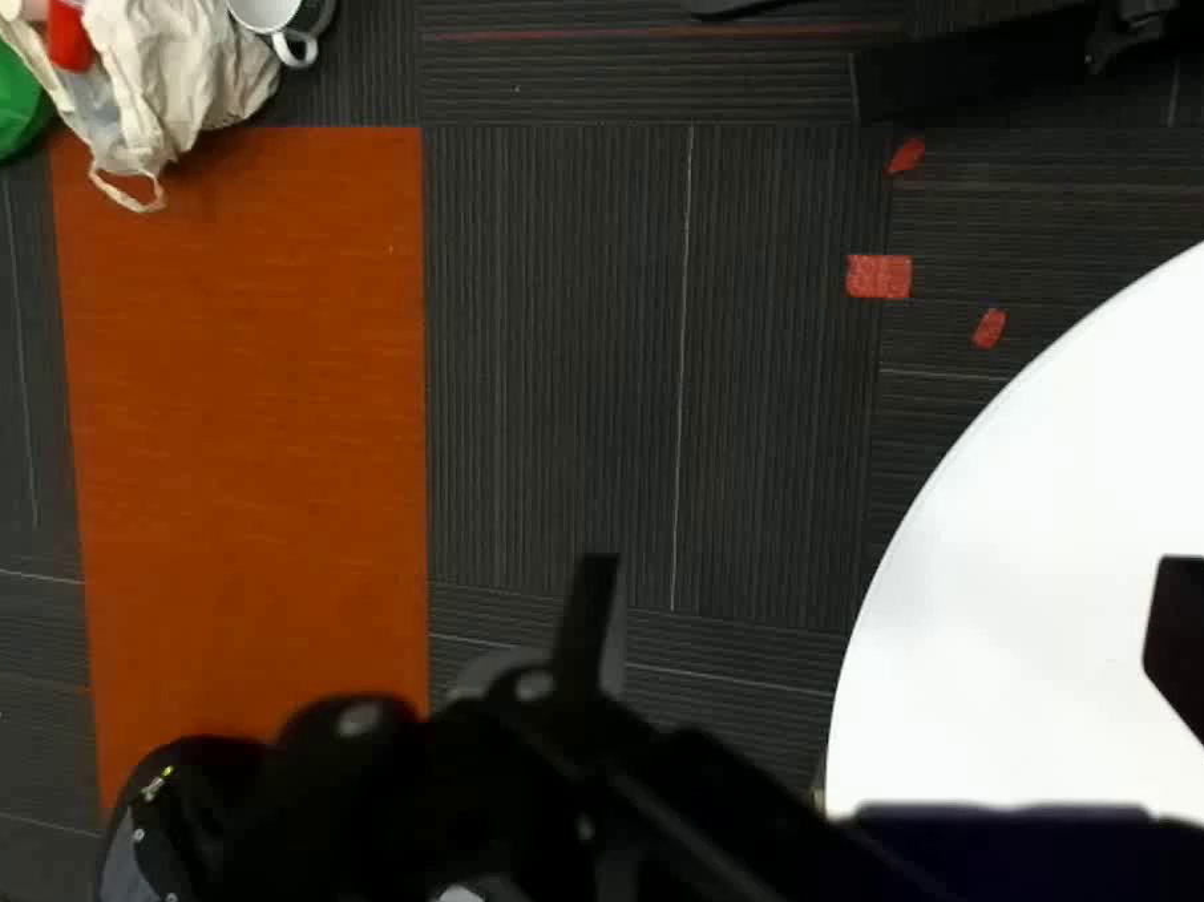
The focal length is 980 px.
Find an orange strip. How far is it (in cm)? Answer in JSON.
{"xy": [245, 296], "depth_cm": 141.2}
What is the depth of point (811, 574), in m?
1.241
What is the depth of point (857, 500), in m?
1.206
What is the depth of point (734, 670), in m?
1.298
